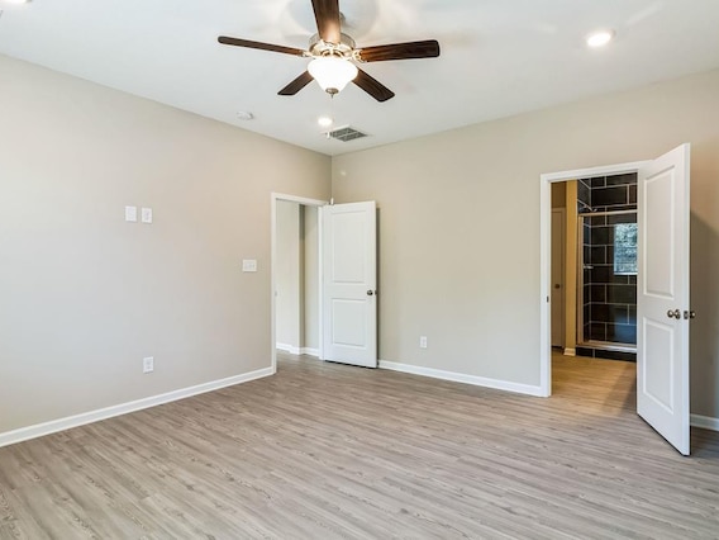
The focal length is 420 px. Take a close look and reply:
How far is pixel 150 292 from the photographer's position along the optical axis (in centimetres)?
380

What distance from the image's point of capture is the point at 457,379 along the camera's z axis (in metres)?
4.46

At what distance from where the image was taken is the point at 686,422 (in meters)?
2.60

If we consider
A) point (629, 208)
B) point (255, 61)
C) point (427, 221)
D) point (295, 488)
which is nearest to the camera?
point (295, 488)

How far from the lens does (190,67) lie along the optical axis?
3.18 m

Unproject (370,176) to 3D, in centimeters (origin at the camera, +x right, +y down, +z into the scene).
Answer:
(14, -117, 523)

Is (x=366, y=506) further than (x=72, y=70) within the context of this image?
No

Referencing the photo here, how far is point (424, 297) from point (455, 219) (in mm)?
940

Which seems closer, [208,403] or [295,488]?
[295,488]

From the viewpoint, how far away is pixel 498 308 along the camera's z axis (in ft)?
13.7

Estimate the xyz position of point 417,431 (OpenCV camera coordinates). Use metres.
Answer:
(0.44, 1.22, 3.13)

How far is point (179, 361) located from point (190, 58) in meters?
2.63

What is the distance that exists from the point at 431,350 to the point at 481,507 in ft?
8.51

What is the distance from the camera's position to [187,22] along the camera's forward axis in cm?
259

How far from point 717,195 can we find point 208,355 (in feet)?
15.1

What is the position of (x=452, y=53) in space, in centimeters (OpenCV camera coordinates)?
(65, -150, 287)

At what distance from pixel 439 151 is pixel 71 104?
3378mm

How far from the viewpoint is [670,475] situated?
238cm

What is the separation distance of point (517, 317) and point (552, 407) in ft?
2.88

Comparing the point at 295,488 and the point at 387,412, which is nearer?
the point at 295,488

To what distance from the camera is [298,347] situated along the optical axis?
6.00 metres

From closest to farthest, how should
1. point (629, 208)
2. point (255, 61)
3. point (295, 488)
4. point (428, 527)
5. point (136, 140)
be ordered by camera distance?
point (428, 527) < point (295, 488) < point (255, 61) < point (136, 140) < point (629, 208)

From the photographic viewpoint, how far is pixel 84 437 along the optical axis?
312 centimetres
